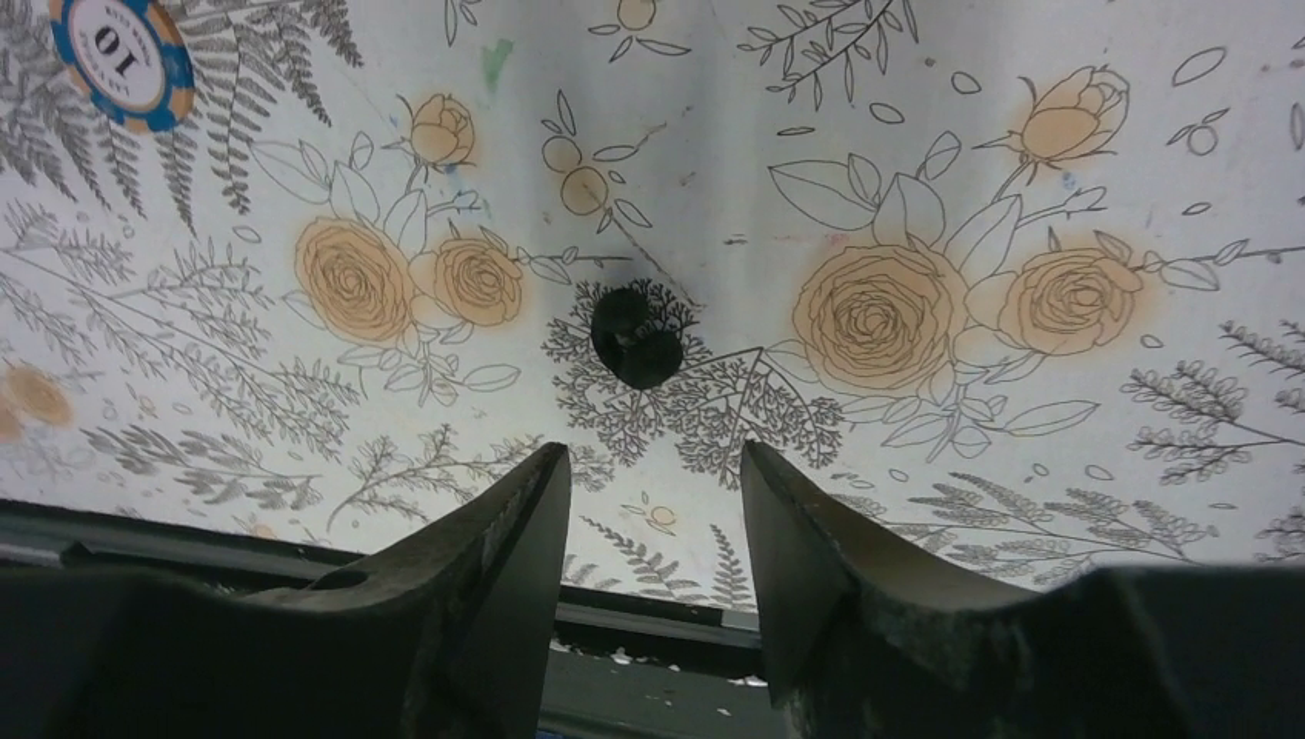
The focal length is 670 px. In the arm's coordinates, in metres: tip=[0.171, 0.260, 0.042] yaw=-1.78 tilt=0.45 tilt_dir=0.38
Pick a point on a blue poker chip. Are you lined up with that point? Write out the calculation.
Blue poker chip: at (120, 45)
Where the gripper would land: (693, 378)
Error right in the picture ≈ -0.155 m
Error up in the picture ≈ 0.083 m
Picture right, in the arm's axes = (cos(yaw), sin(yaw)) = (cos(-1.78), sin(-1.78)) = (-0.208, -0.978)
Picture up, in the arm's axes = (-sin(yaw), cos(yaw)) = (0.978, -0.208)
Move = error right * picture right + error up * picture up = -0.155 * (-0.208, -0.978) + 0.083 * (0.978, -0.208) = (0.113, 0.134) m
Target = tip + move = (0.171, 0.260) + (0.113, 0.134) = (0.284, 0.394) m
Length of the move = sqrt(0.113^2 + 0.134^2) = 0.175 m
Lined up (within 0.02 m)? 0.175 >= 0.02, so no
